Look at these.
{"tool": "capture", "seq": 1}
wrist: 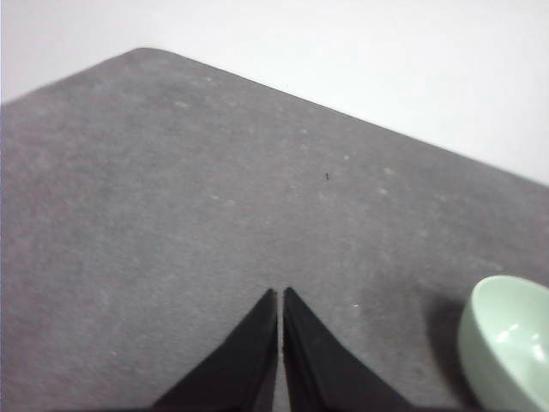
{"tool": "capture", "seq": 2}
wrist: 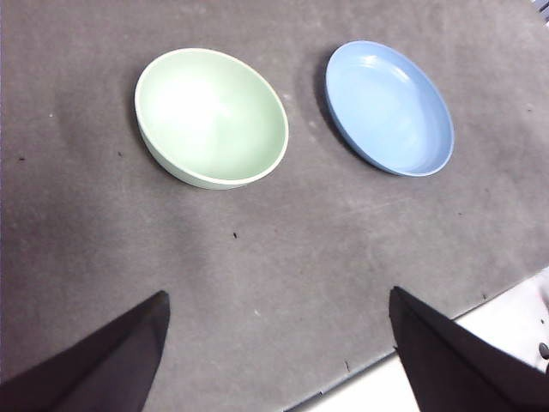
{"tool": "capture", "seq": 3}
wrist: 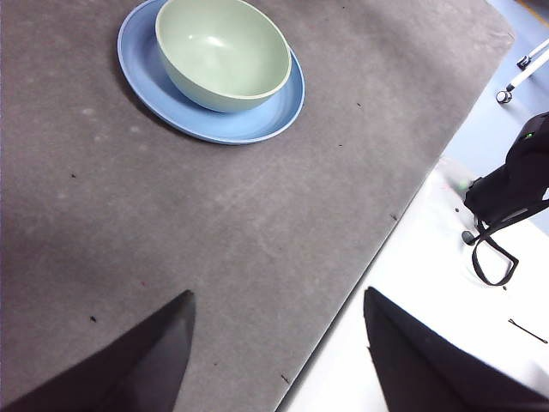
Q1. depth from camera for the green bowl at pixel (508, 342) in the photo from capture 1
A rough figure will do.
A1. Somewhere near 0.31 m.

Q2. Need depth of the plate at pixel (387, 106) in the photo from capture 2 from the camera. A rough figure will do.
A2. Close to 0.53 m.

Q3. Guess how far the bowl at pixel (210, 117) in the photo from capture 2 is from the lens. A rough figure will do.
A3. About 0.39 m.

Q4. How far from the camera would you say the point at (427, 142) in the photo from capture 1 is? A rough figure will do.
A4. Approximately 0.72 m.

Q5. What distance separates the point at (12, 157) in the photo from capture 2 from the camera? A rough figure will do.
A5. 0.31 m or so.

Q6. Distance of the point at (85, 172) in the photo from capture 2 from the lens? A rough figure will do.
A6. I'd estimate 0.33 m.

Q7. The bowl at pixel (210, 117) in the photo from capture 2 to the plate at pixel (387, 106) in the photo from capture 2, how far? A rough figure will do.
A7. I get 0.26 m.

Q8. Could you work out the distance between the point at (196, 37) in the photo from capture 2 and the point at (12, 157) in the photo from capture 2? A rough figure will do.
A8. That's roughly 0.23 m.

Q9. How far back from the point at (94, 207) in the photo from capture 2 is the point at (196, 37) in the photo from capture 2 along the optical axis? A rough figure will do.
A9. Around 0.11 m deeper.

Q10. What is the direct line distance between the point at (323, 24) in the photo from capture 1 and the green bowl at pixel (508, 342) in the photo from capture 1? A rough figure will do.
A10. Somewhere around 0.53 m.

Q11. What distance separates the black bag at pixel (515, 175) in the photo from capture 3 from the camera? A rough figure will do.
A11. I'd say 0.43 m.

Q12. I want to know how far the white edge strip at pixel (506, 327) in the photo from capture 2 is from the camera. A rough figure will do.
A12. 0.48 m or so.

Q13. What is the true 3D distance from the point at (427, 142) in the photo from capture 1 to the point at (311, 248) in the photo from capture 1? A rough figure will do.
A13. 0.46 m

